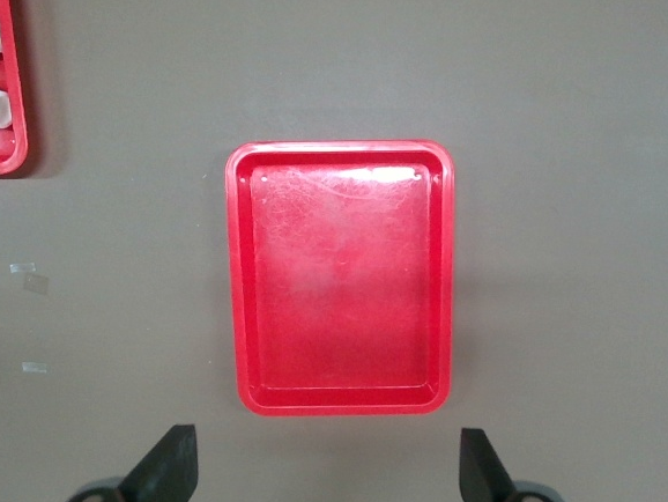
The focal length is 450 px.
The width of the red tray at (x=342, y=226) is 26.1 cm.
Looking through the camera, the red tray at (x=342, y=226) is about 55.0 cm away.
